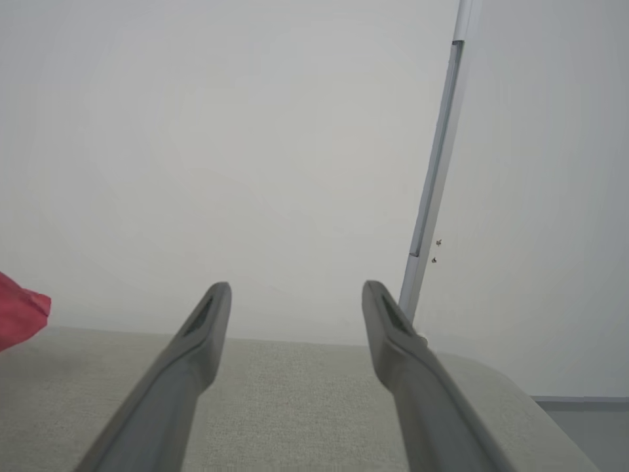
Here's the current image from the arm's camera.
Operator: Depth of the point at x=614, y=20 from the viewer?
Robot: 59.4cm
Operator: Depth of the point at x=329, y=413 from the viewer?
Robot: 32.5cm
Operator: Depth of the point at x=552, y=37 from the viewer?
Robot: 59.1cm
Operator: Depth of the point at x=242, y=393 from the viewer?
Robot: 33.3cm
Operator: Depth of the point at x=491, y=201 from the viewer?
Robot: 66.9cm
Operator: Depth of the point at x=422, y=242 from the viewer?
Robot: 67.5cm
